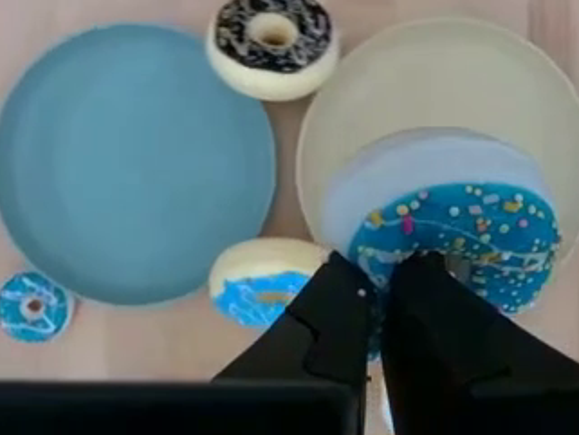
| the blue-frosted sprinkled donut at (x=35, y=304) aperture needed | 4.8 cm |
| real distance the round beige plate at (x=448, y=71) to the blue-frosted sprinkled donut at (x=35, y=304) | 31.5 cm |
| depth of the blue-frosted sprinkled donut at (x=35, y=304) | 38.0 cm |
